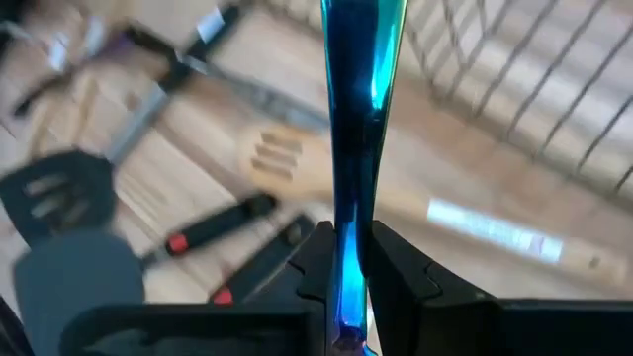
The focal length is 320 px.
Would you say point x=407, y=231 or point x=226, y=107 is farther from the camera?
Answer:
point x=226, y=107
Depth estimate for point x=209, y=103, please. Give it in millimeters. A rough figure will do.
Answer:
316 mm
If I'm looking through this camera, how far away is the slim blue-teal utensil near x=357, y=138 in millimeters? A rough figure will do.
Answer:
79 mm
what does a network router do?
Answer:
It forwards data packets between networks, such as your home network and the internet.
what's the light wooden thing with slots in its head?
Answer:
a slotted wooden utensil
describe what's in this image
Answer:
A black gripper holds a shiny blue-teal utensil upright above a wooden surface scattered with blurry kitchen tools, with a wire rack or basket at the upper right.
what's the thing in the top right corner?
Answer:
a wire rack or basket
